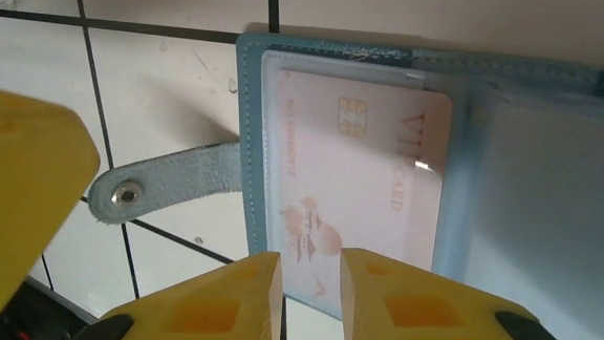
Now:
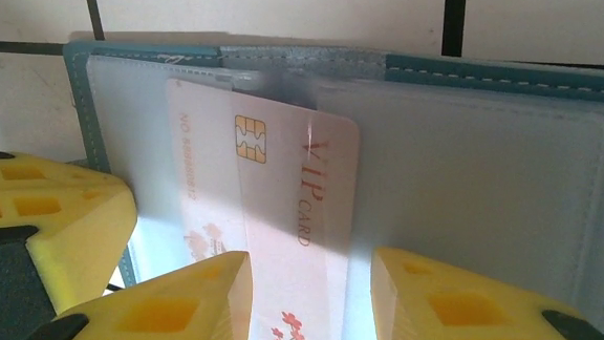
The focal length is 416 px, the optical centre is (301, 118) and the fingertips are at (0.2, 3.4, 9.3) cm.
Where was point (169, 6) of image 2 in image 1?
[356, 7]
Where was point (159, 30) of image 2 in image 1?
[343, 28]
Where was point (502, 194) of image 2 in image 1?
out of view
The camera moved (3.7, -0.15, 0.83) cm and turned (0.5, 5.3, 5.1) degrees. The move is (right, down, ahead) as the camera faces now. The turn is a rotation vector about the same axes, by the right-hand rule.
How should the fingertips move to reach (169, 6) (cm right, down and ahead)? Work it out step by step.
In image 1: (356, 7)
Lens distortion: small
With the camera's turn undone = (356, 7) rotated by (-0.5, -5.3, -5.1) degrees = (307, 9)
Disparity in x = 307 - 169 = 138 px
Pixels from centre = 307 - 301 = 6 px
Depth = (focal length * move right - pixels from centre * move ahead) / disparity = (416 * 3.7 - 6 * 0.83) / 138 = (1539.2 - 4.98) / 138 = 1534.22 / 138 = 11.1 cm
Right of the camera = (x - centre x) * depth / focal length = (169 - 301) * 11.1 / 416 = -3.5 cm
Down from the camera = (y - centre y) * depth / focal length = (6 - 118) * 11.1 / 416 = -3.0 cm
Offset = (right, down, depth) - fingertips = (-3.5, -3.0, 11.1) - (0.2, 3.4, 9.3) = (-3.7, -6.4, 1.8) cm
Is that point where the fingertips would close? no
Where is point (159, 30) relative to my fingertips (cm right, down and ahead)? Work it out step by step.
In image 1: (343, 28)
Lens distortion: small
With the camera's turn undone = (343, 28) rotated by (-0.5, -5.3, -5.1) degrees = (296, 31)
Disparity in x = 296 - 159 = 137 px
Pixels from centre = 296 - 301 = -5 px
Depth = (focal length * move right - pixels from centre * move ahead) / disparity = (416 * 3.7 - (-5) * 0.83) / 137 = (1539.2 - (-4.15)) / 137 = 1543.35 / 137 = 11.3 cm
Right of the camera = (x - centre x) * depth / focal length = (159 - 301) * 11.3 / 416 = -3.9 cm
Down from the camera = (y - centre y) * depth / focal length = (30 - 118) * 11.3 / 416 = -2.4 cm
Offset = (right, down, depth) - fingertips = (-3.9, -2.4, 11.3) - (0.2, 3.4, 9.3) = (-4.1, -5.8, 2.0) cm
Is that point where the fingertips would close? no
